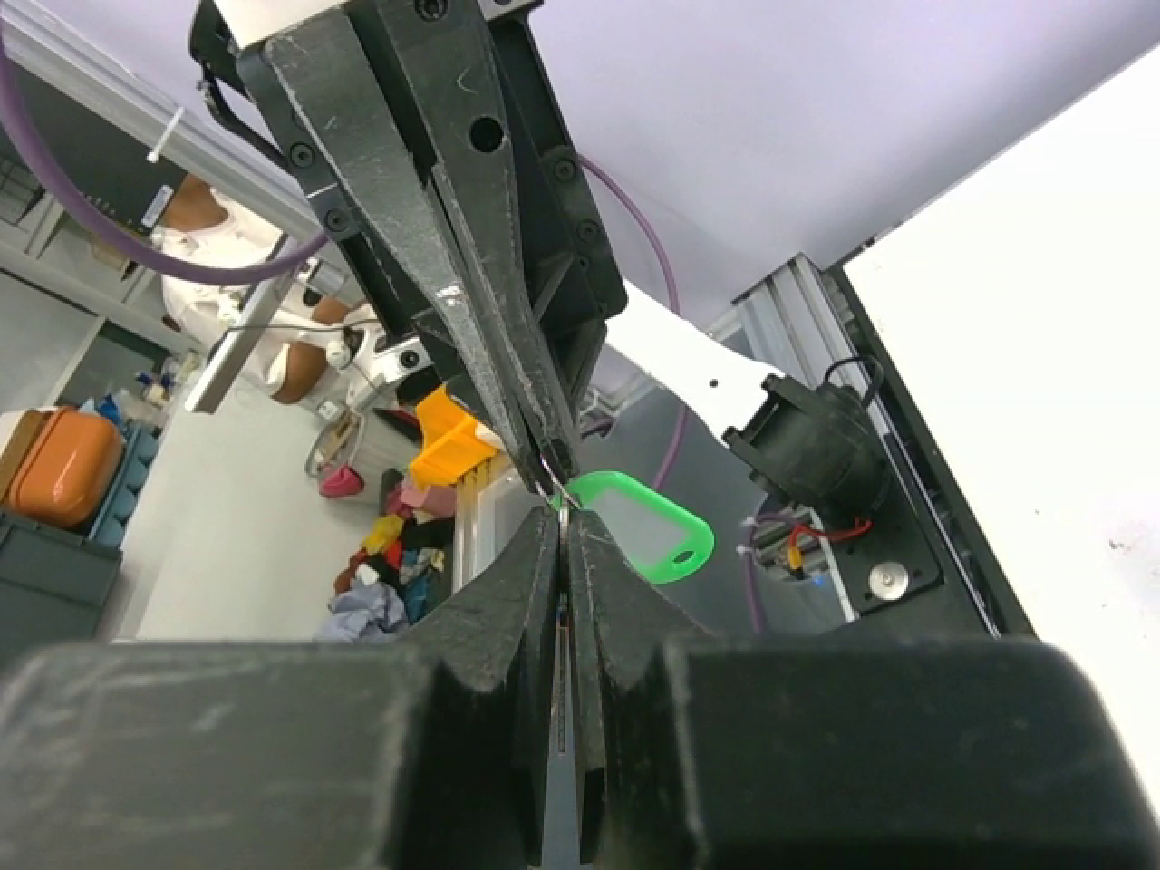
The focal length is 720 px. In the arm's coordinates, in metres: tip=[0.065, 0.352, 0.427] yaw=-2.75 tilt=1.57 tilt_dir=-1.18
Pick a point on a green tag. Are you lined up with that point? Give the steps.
Green tag: at (666, 542)
Where the gripper would land if it went straight down: (1133, 835)
Gap right in the picture ≈ 0.002 m
Gap up in the picture ≈ 0.008 m
Picture right, in the arm's axes = (cos(yaw), sin(yaw)) = (cos(-2.75), sin(-2.75)) = (-0.924, -0.382)
Picture up, in the arm's axes = (-sin(yaw), cos(yaw)) = (0.382, -0.924)
Move = gap right × picture right + gap up × picture up = 0.002 × (-0.924, -0.382) + 0.008 × (0.382, -0.924) = (0.001, -0.008) m
Target = tip + move = (0.065, 0.352) + (0.001, -0.008) = (0.066, 0.344) m
Length of the move = √(0.001² + (-0.008)²) = 0.008 m
Lined up (within 0.02 m)? 0.008 < 0.02, so yes
